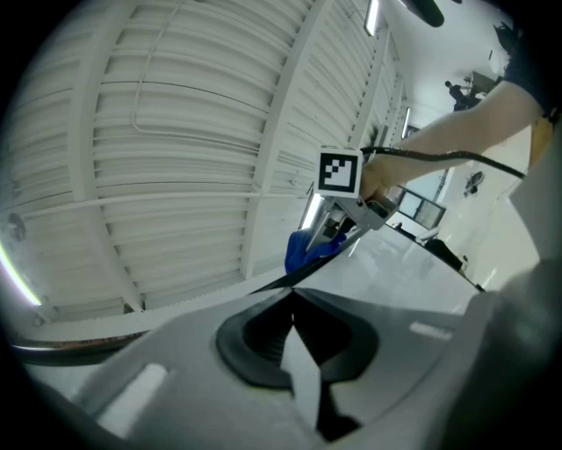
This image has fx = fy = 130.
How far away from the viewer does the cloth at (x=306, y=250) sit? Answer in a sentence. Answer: The z-distance from the camera to the cloth at (x=306, y=250) is 0.237 meters.
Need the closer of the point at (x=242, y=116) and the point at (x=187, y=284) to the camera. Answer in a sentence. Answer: Between the point at (x=242, y=116) and the point at (x=187, y=284), the one more in the foreground is the point at (x=242, y=116).
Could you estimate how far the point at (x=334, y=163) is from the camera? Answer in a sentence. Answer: The point at (x=334, y=163) sits 0.156 meters from the camera.
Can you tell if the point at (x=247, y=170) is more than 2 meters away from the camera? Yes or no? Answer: no
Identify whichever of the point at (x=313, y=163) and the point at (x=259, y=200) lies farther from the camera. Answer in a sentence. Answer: Comparing how far the point at (x=313, y=163) and the point at (x=259, y=200) are from the camera, the farther is the point at (x=313, y=163).
